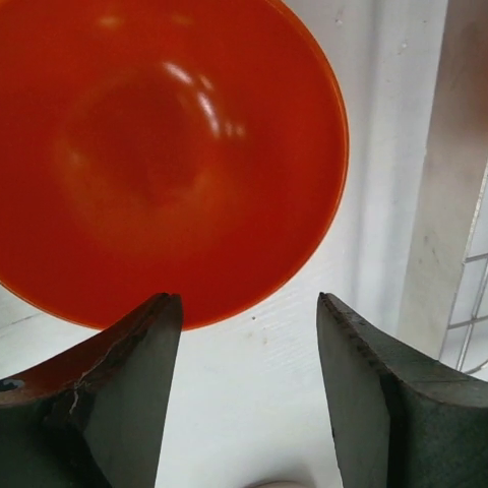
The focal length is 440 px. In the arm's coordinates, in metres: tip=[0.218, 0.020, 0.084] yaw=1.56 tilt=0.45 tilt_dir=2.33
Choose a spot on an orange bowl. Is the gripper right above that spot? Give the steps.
Orange bowl: at (135, 127)
Where the gripper would land: (242, 295)
Offset right in the image ≈ -0.026 m
Offset up in the image ≈ 0.048 m
Image right, in the arm's axes = (cos(yaw), sin(yaw)) = (cos(1.56), sin(1.56)) = (0.011, 1.000)
Image up, in the arm's axes = (-sin(yaw), cos(yaw)) = (-1.000, 0.011)
Move = offset right × image right + offset up × image up = -0.026 × (0.011, 1.000) + 0.048 × (-1.000, 0.011) = (-0.048, -0.025) m
Goal = tip + move = (0.218, 0.020) + (-0.048, -0.025) = (0.170, -0.005) m
Distance to move = √((-0.048)² + (-0.025)²) = 0.054 m
Lined up (within 0.02 m)? 0.054 ≥ 0.02, so no
